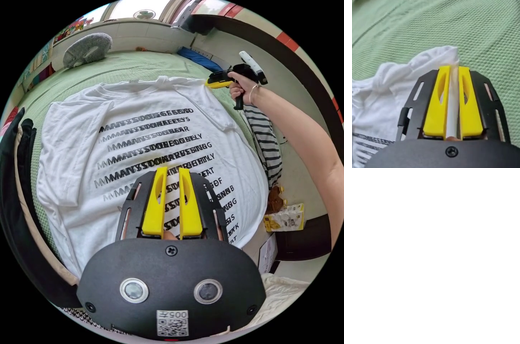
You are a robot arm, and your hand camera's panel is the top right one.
[INFO] camera depth of the spot at pixel (492, 34): 176 millimetres
[INFO] the spot at pixel (481, 58) distance from the green bed cover at (485, 12): 123 millimetres
[INFO] measured depth of the green bed cover at (485, 12): 191 millimetres
